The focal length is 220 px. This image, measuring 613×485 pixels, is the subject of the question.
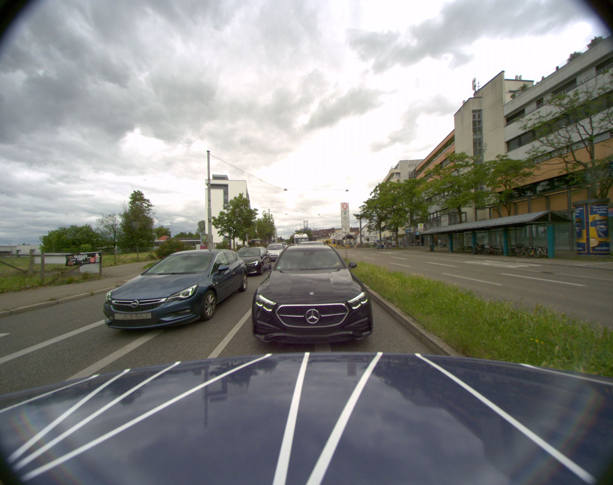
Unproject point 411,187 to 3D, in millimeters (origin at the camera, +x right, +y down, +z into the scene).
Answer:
(17540, -9692, 36525)

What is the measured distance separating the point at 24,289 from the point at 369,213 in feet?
133

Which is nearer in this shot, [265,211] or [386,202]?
[386,202]

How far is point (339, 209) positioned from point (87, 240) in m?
48.6

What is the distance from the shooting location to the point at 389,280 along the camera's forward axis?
23.9 ft

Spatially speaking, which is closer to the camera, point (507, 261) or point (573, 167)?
point (507, 261)

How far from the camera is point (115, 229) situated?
45263 millimetres

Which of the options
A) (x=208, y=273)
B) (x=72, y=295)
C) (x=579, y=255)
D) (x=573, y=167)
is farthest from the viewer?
(x=573, y=167)

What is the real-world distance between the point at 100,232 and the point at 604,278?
61.6 meters

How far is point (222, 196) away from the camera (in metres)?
74.3

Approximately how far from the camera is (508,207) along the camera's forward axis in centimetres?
2888

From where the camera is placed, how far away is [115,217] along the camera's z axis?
4463 centimetres

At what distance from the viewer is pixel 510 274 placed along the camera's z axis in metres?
11.3

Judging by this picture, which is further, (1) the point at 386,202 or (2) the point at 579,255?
(1) the point at 386,202

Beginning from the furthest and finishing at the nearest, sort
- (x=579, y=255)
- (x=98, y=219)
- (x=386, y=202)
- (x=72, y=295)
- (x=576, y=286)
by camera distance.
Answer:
1. (x=98, y=219)
2. (x=386, y=202)
3. (x=579, y=255)
4. (x=576, y=286)
5. (x=72, y=295)

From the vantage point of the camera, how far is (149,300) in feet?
12.3

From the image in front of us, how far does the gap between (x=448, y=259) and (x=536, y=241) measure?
15.4m

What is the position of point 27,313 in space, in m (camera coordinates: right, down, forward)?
(-7.28, 1.79, 5.59)

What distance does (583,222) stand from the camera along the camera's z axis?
1511 centimetres

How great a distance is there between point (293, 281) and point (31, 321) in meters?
6.75

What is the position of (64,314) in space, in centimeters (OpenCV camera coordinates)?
(-645, 184, 572)

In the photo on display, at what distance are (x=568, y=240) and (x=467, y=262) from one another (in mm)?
12314

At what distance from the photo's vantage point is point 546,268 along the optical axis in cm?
1325
